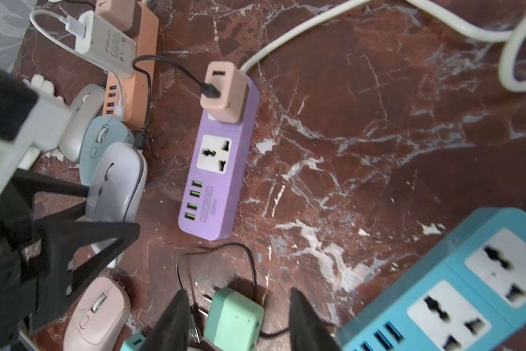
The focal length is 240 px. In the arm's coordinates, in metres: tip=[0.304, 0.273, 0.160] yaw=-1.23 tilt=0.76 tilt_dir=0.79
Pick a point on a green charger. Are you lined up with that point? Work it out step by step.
Green charger: at (234, 320)
Going straight down, the gripper lands at: (299, 252)
Error right in the picture: about -0.054 m
Error up in the picture: about -0.053 m
Picture right, in the arm's axes = (cos(yaw), sin(yaw)) = (cos(-1.23), sin(-1.23)) = (0.334, -0.942)
Picture up, in the arm's axes = (-sin(yaw), cos(yaw)) = (0.942, 0.334)
Move = error right * picture right + error up * picture up = -0.054 * (0.334, -0.942) + (-0.053) * (0.942, 0.334) = (-0.068, 0.033) m
New position = tip + move = (0.304, 0.273) + (-0.068, 0.033) = (0.236, 0.306) m
Length of the move = sqrt((-0.068)^2 + 0.033^2) = 0.076 m
Lined up (within 0.02 m)? 0.076 >= 0.02, so no
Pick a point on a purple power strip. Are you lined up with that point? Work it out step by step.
Purple power strip: at (212, 189)
Going straight down, the gripper lands at: (299, 252)
Error right in the picture: about -0.077 m
Error up in the picture: about 0.055 m
Picture right, in the arm's axes = (cos(yaw), sin(yaw)) = (cos(-1.23), sin(-1.23)) = (0.334, -0.942)
Picture up, in the arm's axes = (-sin(yaw), cos(yaw)) = (0.942, 0.334)
Move = error right * picture right + error up * picture up = -0.077 * (0.334, -0.942) + 0.055 * (0.942, 0.334) = (0.026, 0.091) m
New position = tip + move = (0.304, 0.273) + (0.026, 0.091) = (0.330, 0.364) m
Length of the move = sqrt(0.026^2 + 0.091^2) = 0.095 m
Lined up (within 0.02 m)? 0.095 >= 0.02, so no
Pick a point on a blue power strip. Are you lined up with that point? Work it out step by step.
Blue power strip: at (501, 267)
Going straight down, the gripper lands at: (299, 252)
Error right in the picture: about 0.134 m
Error up in the picture: about 0.003 m
Picture right, in the arm's axes = (cos(yaw), sin(yaw)) = (cos(-1.23), sin(-1.23)) = (0.334, -0.942)
Picture up, in the arm's axes = (-sin(yaw), cos(yaw)) = (0.942, 0.334)
Move = error right * picture right + error up * picture up = 0.134 * (0.334, -0.942) + 0.003 * (0.942, 0.334) = (0.048, -0.125) m
New position = tip + move = (0.304, 0.273) + (0.048, -0.125) = (0.352, 0.148) m
Length of the move = sqrt(0.048^2 + (-0.125)^2) = 0.134 m
Lined up (within 0.02 m)? 0.134 >= 0.02, so no
